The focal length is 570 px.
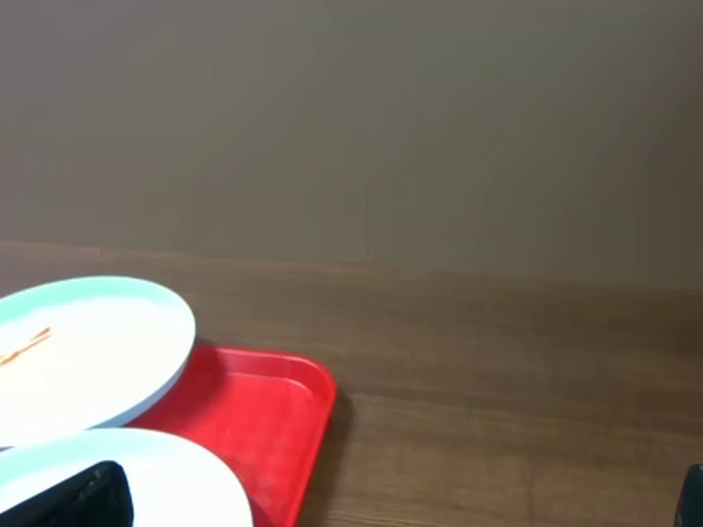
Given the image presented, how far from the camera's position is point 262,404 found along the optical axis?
409 millimetres

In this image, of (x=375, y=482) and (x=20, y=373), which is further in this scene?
(x=20, y=373)

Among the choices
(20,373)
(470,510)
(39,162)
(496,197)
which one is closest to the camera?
(470,510)

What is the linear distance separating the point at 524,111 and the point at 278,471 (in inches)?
15.18

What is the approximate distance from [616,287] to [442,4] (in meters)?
0.336

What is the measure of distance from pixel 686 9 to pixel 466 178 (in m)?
0.238

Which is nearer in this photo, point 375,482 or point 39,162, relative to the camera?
point 375,482

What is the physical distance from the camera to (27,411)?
39.5 centimetres

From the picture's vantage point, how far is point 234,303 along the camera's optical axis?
554 millimetres

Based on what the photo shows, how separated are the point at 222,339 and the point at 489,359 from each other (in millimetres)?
226

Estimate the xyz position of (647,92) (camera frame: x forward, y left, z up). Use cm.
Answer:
(50.2, -27.1, 15.7)

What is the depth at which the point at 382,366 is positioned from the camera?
457 mm

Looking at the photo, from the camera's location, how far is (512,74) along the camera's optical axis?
518mm

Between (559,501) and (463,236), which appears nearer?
(559,501)

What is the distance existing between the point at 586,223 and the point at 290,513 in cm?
41.0

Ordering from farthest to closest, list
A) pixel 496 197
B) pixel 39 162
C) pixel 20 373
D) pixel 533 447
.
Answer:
pixel 39 162 → pixel 496 197 → pixel 20 373 → pixel 533 447

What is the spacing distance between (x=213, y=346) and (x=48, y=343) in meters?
0.124

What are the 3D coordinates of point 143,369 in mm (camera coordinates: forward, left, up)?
(428, 151, -78)

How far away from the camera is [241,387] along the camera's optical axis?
428 millimetres

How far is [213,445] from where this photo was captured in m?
0.371

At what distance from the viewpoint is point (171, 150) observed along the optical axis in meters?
0.611

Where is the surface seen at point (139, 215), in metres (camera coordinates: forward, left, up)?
(0.649, 0.230, 0.052)

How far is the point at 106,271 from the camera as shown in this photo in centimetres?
61.8
